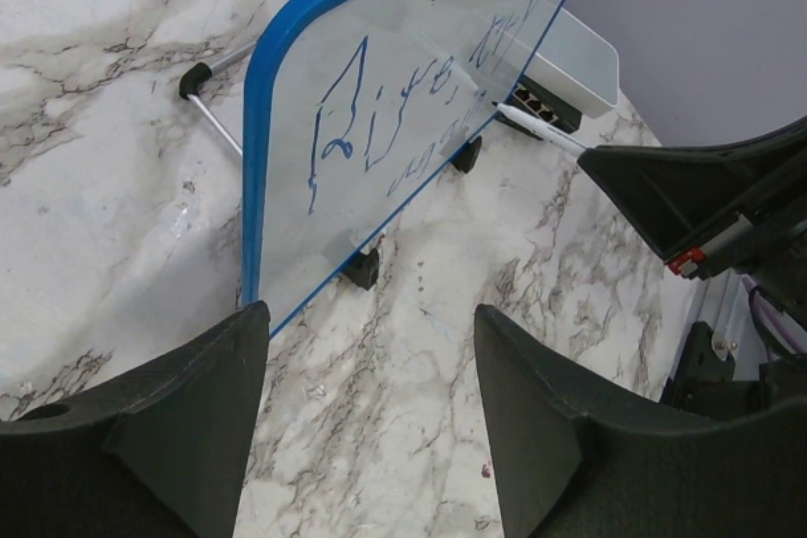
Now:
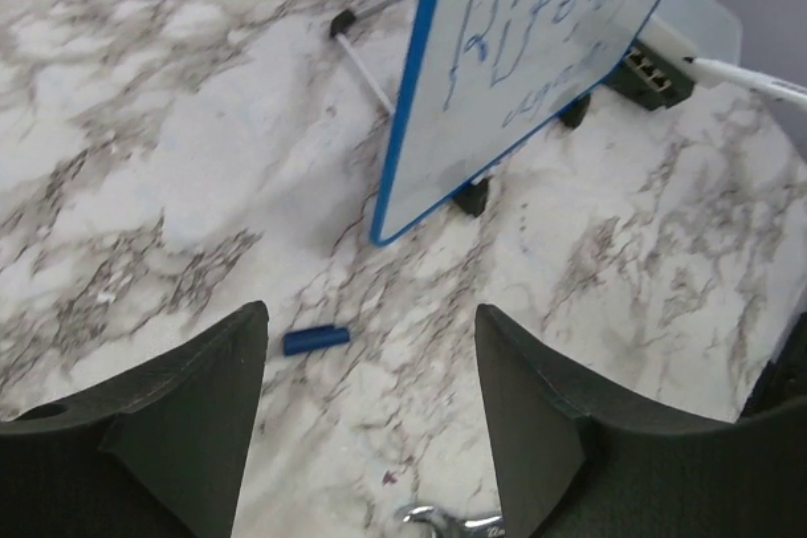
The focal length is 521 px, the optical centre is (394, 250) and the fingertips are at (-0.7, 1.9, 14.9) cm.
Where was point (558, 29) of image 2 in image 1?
[437, 97]
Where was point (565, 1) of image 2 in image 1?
[441, 73]
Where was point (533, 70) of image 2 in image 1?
[413, 140]
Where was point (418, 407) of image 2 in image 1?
[321, 517]
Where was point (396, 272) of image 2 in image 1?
[284, 366]
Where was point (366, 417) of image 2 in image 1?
out of view
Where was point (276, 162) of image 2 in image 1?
[123, 259]
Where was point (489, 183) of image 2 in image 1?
[381, 245]
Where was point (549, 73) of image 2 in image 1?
[433, 135]
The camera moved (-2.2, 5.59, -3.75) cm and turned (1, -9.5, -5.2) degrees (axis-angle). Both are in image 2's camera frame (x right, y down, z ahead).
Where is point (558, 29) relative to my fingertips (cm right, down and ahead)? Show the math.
Match in image 1: (437, 97)
Lens distortion: small
With the camera's turn undone = (437, 97) rotated by (-1, 9.5, 5.2) degrees = (539, 111)
Shift in y = 111 - 29 = 82 px
Pixels from centre = 111 - 250 = -139 px
Depth = (focal length * move down - pixels from centre * move ahead) / shift = (521 * 5.59 - (-139) * (-3.75)) / 82 = (2912.39 - 521.25) / 82 = 2391.14 / 82 = 29.2 cm
Right of the camera ~ 9.3 cm
Down from the camera ~ -12.4 cm
From the fingertips = (right, down, depth) - fingertips = (9.3, -12.4, 29.2) - (-0.7, 1.9, 14.9) = (10.0, -14.3, 14.3) cm
Between the fingers? no
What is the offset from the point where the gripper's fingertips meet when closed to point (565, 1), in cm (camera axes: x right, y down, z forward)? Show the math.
Match in image 1: (441, 73)
Lens distortion: small
With the camera's turn undone = (441, 73) rotated by (-1, 9.5, 5.2) degrees = (546, 87)
Shift in y = 87 - 1 = 86 px
Pixels from centre = 87 - 250 = -163 px
Depth = (focal length * move down - pixels from centre * move ahead) / shift = (521 * 5.59 - (-163) * (-3.75)) / 86 = (2912.39 - 611.25) / 86 = 2301.14 / 86 = 26.8 cm
Right of the camera ~ 8.9 cm
Down from the camera ~ -12.9 cm
From the fingertips = (right, down, depth) - fingertips = (8.9, -12.9, 26.8) - (-0.7, 1.9, 14.9) = (9.6, -14.8, 11.9) cm
Between the fingers? no
